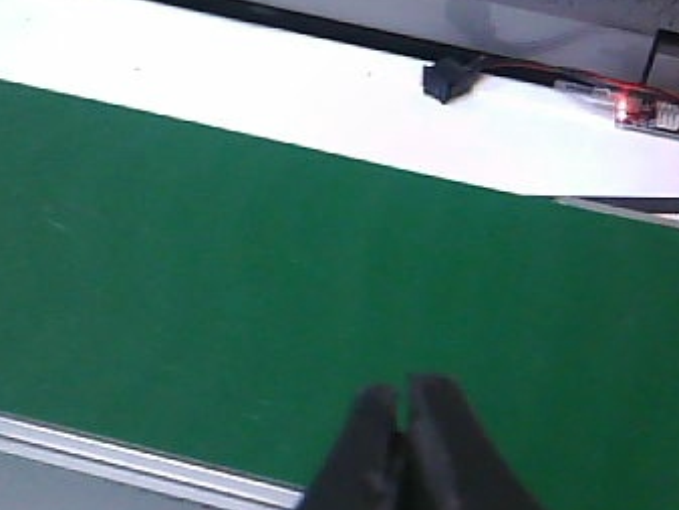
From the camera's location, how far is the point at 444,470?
0.301ft

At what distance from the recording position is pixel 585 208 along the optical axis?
39.2cm

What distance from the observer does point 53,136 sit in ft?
1.34

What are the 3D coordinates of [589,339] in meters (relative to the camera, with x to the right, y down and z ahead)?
(0.089, 0.030, 0.348)

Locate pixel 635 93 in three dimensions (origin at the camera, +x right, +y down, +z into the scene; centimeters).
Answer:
(16.7, -9.1, 54.3)

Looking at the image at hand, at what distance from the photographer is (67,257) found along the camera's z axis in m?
0.36

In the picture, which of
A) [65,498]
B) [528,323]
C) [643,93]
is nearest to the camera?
[528,323]

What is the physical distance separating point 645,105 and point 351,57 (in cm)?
17.1

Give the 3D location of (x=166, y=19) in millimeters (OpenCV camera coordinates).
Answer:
(-103, -140, 588)

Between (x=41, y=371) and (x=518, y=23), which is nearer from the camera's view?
(x=41, y=371)

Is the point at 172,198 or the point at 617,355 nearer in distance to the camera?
the point at 617,355

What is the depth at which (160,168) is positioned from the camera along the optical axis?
15.67 inches

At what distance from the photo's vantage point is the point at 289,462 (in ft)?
1.03

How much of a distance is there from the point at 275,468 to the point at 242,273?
0.264 feet

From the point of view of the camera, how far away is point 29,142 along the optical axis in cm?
40.6

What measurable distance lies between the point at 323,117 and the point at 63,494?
241 mm

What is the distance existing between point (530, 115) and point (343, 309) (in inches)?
9.34

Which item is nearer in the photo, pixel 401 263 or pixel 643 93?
pixel 401 263

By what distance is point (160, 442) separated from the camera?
31.7 centimetres

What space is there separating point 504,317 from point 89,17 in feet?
1.14

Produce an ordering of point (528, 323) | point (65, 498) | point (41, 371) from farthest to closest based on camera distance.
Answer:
point (65, 498) > point (528, 323) > point (41, 371)

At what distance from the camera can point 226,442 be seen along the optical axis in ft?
1.04

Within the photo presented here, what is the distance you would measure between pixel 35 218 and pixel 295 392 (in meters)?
0.12
